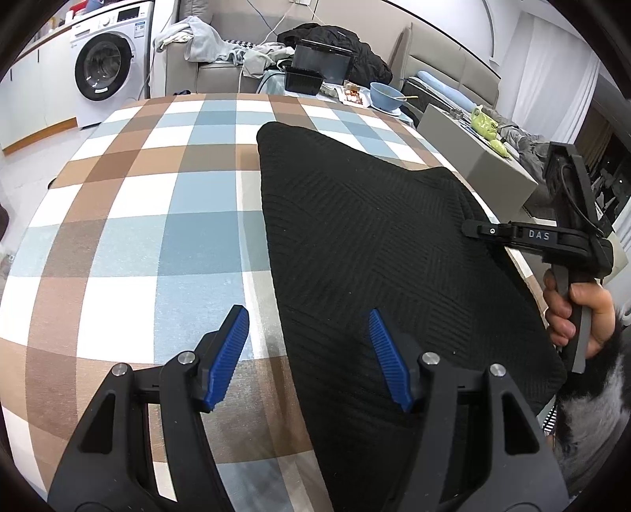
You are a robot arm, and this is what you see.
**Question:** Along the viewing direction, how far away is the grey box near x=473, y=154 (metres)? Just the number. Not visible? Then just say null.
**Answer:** 0.587

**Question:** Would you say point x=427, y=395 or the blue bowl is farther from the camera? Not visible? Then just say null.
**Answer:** blue bowl

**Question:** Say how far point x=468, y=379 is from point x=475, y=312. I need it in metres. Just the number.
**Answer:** 0.147

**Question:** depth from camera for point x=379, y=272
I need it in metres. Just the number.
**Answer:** 0.174

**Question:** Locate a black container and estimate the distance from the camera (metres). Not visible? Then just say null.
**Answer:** x=302, y=79, 0.831 m

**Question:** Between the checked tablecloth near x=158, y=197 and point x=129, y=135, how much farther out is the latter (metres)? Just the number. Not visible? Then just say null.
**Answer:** 0.067

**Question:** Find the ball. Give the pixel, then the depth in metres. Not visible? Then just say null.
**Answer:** null

